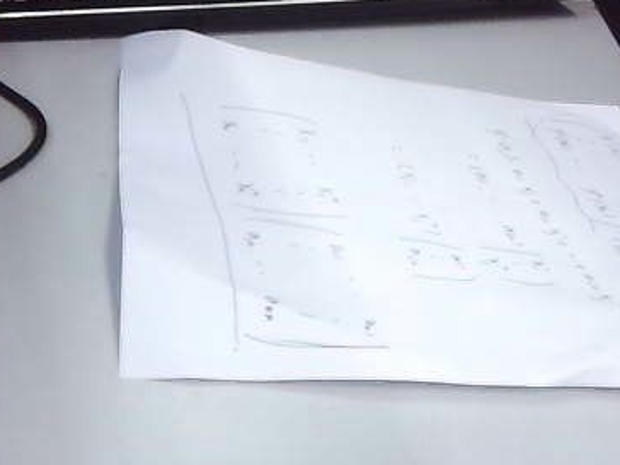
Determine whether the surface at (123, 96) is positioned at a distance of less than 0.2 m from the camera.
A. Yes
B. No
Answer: B. No
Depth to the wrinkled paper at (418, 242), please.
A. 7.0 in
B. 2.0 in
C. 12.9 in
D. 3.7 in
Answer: C. 12.9 in
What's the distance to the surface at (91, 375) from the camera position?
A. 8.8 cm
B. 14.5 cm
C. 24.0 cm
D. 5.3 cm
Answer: C. 24.0 cm
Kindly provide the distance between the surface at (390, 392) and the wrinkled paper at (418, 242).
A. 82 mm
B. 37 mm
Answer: A. 82 mm
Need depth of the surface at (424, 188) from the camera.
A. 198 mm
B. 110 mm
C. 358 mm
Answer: C. 358 mm
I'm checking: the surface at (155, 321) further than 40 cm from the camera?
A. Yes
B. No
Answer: B. No
